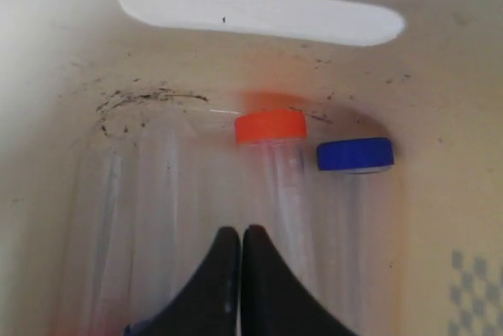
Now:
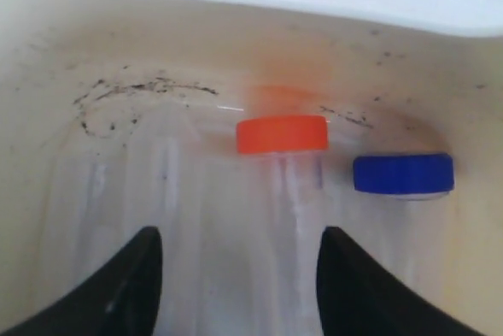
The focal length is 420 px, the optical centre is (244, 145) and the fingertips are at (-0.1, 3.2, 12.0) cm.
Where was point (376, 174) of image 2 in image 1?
[335, 156]
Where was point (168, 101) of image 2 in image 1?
[169, 107]
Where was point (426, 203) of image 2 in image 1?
[374, 175]
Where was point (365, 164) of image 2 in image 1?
[326, 149]
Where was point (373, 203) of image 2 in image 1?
[334, 178]
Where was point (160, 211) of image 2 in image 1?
[166, 196]
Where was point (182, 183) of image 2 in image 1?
[182, 172]
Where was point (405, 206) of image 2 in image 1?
[358, 179]
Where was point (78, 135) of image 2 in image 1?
[99, 136]
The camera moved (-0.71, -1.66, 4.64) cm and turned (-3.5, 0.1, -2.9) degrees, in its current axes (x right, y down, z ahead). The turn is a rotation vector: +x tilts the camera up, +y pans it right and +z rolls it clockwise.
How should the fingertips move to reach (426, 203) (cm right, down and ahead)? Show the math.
Same point in image 1: (374, 175)
Lens distortion: small
Without the rotation = (374, 175) rotated by (3.5, -0.1, 2.9) degrees = (372, 156)
Parallax in x = 372 - 426 = -54 px
Pixels from centre = 372 - 244 = 128 px
Depth = (focal length × move right - pixels from centre × move ahead) / parallax = (420 × (-0.71) - 128 × 4.64) / (-54) = (-298.2 - 593.92) / (-54) = -892.12 / (-54) = 16.5 cm
Right of the camera = (x - centre x) × depth / focal length = (426 - 244) × 16.5 / 420 = 7.2 cm
Down from the camera = (y - centre y) × depth / focal length = (203 - 145) × 16.5 / 420 = 2.3 cm
From the fingertips = (right, down, depth) - fingertips = (7.2, 2.3, 16.5) - (-0.1, 3.2, 12.0) = (7.3, -0.9, 4.5) cm
Would closing now pinch that exact spot? no
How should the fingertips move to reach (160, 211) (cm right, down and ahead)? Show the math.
Same point in image 1: (166, 196)
Lens distortion: small
Without the rotation = (166, 196) rotated by (3.5, -0.1, 2.9) degrees = (164, 166)
Parallax in y = 166 - 211 = -45 px
Pixels from centre = 166 - 145 = 21 px
Depth = (focal length × move down - pixels from centre × move ahead) / parallax = (420 × (-1.66) - 21 × 4.64) / (-45) = (-697.2 - 97.44) / (-45) = -794.64 / (-45) = 17.7 cm
Right of the camera = (x - centre x) × depth / focal length = (160 - 244) × 17.7 / 420 = -3.5 cm
Down from the camera = (y - centre y) × depth / focal length = (211 - 145) × 17.7 / 420 = 2.8 cm
From the fingertips = (right, down, depth) - fingertips = (-3.5, 2.8, 17.7) - (-0.1, 3.2, 12.0) = (-3.4, -0.4, 5.7) cm
Would closing now pinch that exact spot? no
